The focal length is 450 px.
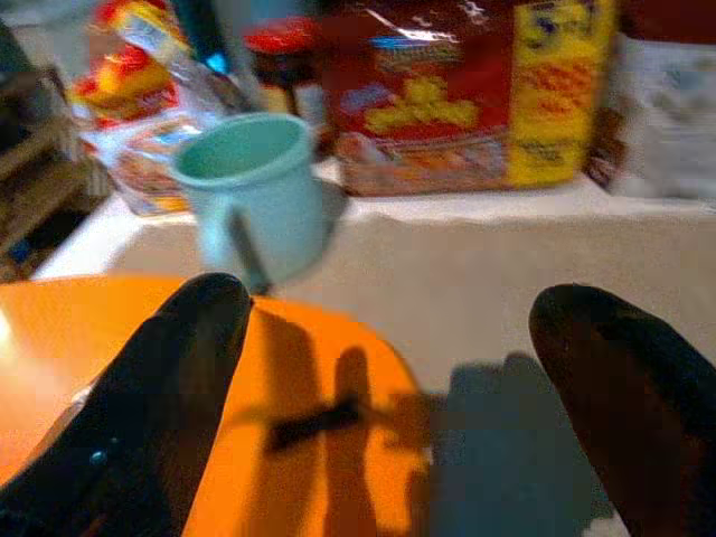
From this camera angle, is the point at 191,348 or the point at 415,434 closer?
the point at 191,348

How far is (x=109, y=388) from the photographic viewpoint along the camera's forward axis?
0.201ft

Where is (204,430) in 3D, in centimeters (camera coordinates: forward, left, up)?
(7.6, 2.5, -2.8)

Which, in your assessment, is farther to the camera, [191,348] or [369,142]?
[369,142]

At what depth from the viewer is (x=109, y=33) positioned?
290 mm

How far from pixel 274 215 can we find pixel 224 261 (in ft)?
0.11

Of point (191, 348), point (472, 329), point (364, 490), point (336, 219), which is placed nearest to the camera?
point (191, 348)

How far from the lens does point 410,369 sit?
0.20 metres

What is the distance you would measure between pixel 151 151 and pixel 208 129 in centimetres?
7.5

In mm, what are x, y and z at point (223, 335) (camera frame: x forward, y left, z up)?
(85, 25, -13)

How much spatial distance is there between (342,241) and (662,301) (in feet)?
0.56

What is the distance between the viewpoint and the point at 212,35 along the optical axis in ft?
1.16

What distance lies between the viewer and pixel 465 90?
0.821 ft

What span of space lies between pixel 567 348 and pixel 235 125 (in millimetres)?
232

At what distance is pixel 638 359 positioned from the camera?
6.8 centimetres

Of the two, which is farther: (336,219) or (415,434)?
(336,219)

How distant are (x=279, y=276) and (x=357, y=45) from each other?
5.33 inches

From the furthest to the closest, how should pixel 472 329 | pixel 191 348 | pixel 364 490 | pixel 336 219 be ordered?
1. pixel 336 219
2. pixel 472 329
3. pixel 364 490
4. pixel 191 348

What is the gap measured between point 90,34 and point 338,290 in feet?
0.76

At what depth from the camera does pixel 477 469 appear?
0.17m

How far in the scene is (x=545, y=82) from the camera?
0.795 ft

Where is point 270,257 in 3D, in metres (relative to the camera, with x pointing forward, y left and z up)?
(0.239, 0.046, 0.003)

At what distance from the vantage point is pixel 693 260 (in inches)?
9.11
